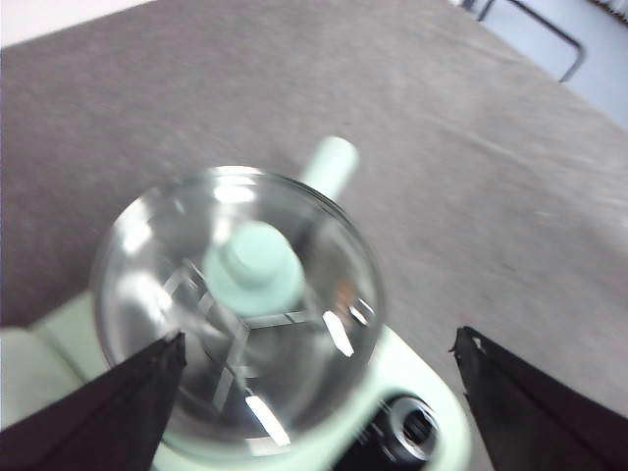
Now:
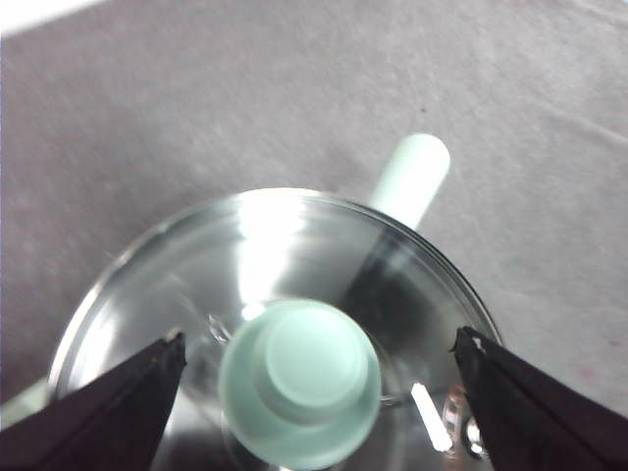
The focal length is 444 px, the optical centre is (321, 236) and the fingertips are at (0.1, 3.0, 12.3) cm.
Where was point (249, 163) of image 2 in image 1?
[206, 160]
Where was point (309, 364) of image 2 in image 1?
[260, 252]
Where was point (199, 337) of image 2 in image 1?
[181, 276]
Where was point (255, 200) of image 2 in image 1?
[222, 176]
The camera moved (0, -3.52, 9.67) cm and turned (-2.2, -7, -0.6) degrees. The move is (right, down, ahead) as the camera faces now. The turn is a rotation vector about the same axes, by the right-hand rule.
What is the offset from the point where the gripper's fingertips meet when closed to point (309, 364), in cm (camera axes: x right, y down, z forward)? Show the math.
In image 1: (260, 252)
Lens distortion: small
Corrected for the turn = (260, 252) rotated by (2.2, 7, 0.6) degrees = (315, 235)
Disparity in y = 235 - 364 = -129 px
Pixels from centre = 235 - 236 = -1 px
Depth = (focal length * move down - pixels from centre * move ahead) / disparity = (444 * (-3.52) - (-1) * 9.67) / (-129) = (-1562.88 - (-9.67)) / (-129) = -1553.21 / (-129) = 12.0 cm
Right of the camera = (x - centre x) * depth / focal length = (309 - 321) * 12.0 / 444 = -0.3 cm
Down from the camera = (y - centre y) * depth / focal length = (364 - 236) * 12.0 / 444 = 3.5 cm
From the fingertips = (right, down, depth) - fingertips = (-0.3, 3.5, 12.0) - (0.1, 3.0, 12.3) = (-0.4, 0.5, -0.3) cm
Would the fingertips close on that exact spot? yes
